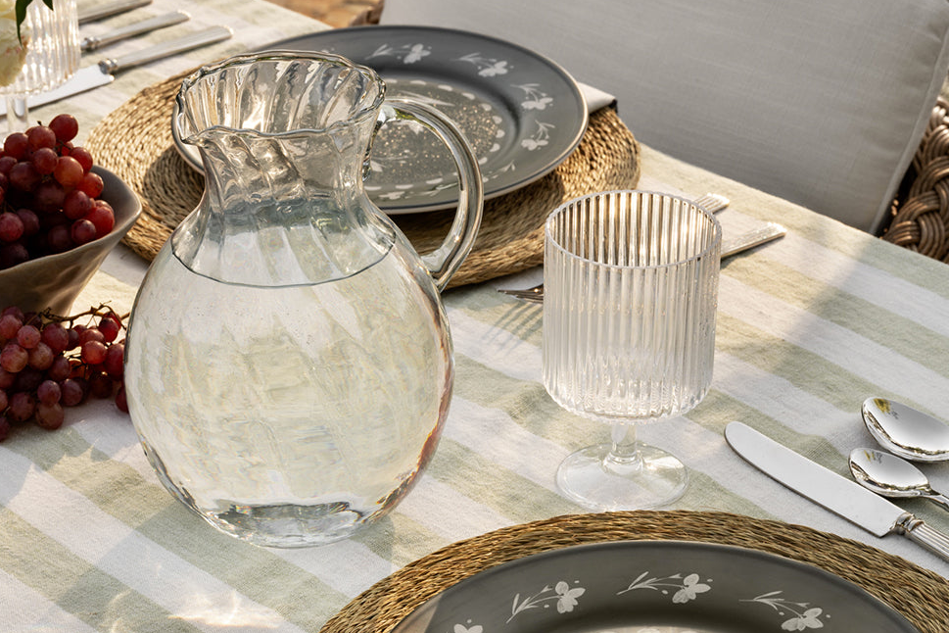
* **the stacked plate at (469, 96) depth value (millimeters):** 1483
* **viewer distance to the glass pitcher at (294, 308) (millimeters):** 1011
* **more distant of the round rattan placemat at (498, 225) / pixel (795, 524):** round rattan placemat at (498, 225)
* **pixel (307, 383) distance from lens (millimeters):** 1011
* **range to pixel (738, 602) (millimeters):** 1050
